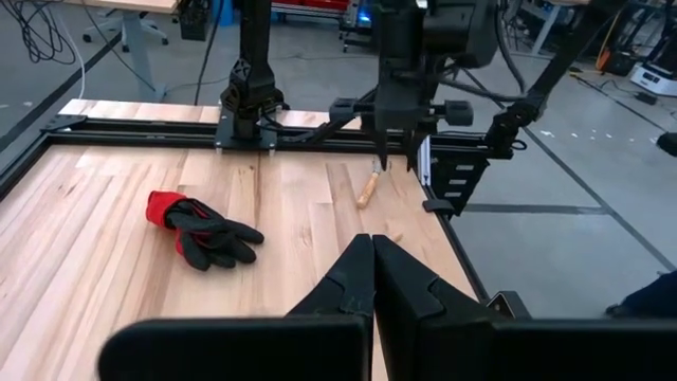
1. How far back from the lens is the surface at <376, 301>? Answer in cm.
About 8.7 cm.
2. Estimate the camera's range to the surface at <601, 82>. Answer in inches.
Roughly 177.3 in from the viewpoint.
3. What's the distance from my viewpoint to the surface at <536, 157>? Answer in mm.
I'd say 2674 mm.
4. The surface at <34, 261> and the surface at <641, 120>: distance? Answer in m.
I get 4.928 m.
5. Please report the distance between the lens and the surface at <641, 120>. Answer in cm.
Looks like 364.9 cm.
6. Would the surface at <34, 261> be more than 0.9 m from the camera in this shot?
No.
